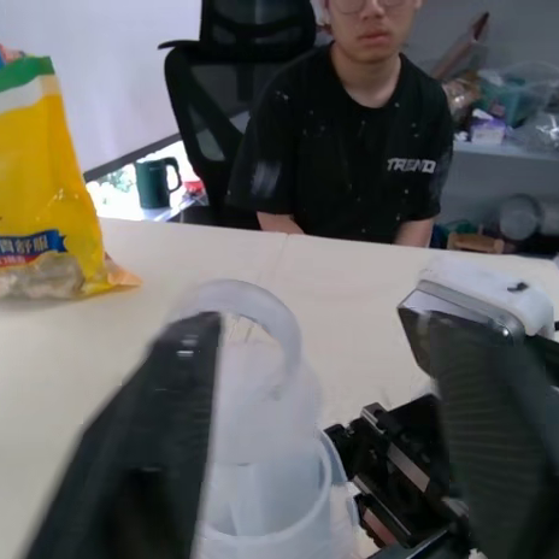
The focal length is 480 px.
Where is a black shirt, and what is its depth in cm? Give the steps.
Location: (357, 171)
Opposite edges: (250, 121), (449, 166)
Size in the image = sqrt((449 - 250)^2 + (166 - 121)^2) = 204 px
True size ≈ 42.7 cm
Depth = focal length * true size / size in the image = 480 * 42.7 / 204 = 100.5 cm
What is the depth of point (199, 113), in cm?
114.9
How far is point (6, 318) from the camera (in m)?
0.50
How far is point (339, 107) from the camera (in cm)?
89.0
